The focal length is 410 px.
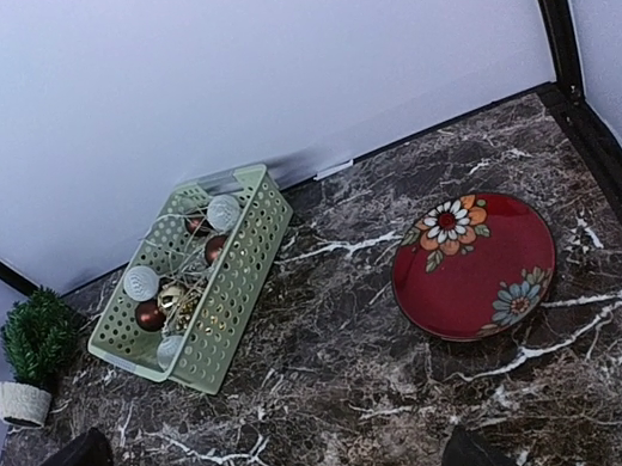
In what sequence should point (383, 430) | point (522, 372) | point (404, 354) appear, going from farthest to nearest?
point (404, 354)
point (383, 430)
point (522, 372)

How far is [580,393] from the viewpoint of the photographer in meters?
0.25

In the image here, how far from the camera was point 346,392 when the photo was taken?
0.36 metres

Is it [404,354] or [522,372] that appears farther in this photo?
[404,354]

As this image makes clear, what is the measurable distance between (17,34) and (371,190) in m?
0.54

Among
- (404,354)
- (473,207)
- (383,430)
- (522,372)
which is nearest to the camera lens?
(522,372)

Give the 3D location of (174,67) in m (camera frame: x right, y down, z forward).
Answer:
(-0.176, -0.220, 0.489)

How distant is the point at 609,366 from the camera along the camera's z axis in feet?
0.81

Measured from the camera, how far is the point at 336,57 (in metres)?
0.48

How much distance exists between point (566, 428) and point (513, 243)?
0.17 metres

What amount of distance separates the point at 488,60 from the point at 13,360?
0.92 meters

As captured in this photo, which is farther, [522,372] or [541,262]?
[541,262]

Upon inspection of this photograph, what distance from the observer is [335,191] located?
21.43 inches

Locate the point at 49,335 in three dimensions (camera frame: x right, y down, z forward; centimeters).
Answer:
(-48.8, 18.9, 64.1)

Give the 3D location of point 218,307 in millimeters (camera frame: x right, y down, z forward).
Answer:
(-102, 83, 440)

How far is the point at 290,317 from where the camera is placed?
0.45 m

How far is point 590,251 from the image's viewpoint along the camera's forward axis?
31.1 centimetres

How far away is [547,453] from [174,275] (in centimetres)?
50.3

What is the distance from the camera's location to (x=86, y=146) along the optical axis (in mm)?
578

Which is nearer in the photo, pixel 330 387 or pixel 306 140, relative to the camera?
pixel 330 387

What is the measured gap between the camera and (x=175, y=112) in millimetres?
540

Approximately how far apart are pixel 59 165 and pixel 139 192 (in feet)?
0.51

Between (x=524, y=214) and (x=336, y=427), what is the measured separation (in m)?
0.26
